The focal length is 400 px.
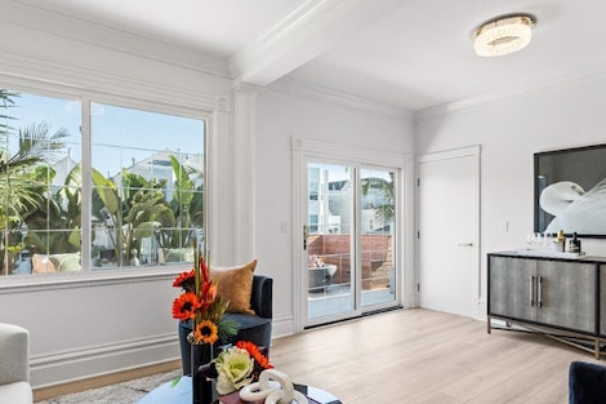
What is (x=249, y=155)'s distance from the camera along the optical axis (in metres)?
3.72

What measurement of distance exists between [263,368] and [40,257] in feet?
7.13

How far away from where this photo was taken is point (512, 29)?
9.40ft

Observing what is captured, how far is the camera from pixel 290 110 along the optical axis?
424cm

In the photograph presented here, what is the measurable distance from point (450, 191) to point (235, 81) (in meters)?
2.89

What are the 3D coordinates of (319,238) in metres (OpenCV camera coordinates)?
(0.18, 0.41, 4.51)

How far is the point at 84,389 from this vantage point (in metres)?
2.70

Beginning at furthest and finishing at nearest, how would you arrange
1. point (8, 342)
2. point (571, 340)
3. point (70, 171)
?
point (571, 340) → point (70, 171) → point (8, 342)

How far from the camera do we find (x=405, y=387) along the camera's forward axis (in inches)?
106

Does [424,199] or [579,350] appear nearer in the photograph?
[579,350]

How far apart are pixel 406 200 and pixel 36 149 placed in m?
4.04

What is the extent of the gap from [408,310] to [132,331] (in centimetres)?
334

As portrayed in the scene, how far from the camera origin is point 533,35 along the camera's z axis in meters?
3.24

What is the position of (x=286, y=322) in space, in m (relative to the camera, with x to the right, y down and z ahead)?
(-0.16, 1.23, 4.05)

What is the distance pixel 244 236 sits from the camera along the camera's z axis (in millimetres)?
3645

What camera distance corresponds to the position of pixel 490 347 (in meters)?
3.56

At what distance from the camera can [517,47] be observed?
3.00m

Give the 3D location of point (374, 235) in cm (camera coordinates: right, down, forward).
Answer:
(90, 43, 503)

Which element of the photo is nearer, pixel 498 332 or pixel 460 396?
pixel 460 396

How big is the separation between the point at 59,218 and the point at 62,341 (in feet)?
2.90

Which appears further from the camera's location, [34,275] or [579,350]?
[579,350]

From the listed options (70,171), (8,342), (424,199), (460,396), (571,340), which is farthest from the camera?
(424,199)

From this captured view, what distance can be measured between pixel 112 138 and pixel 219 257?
1300 millimetres
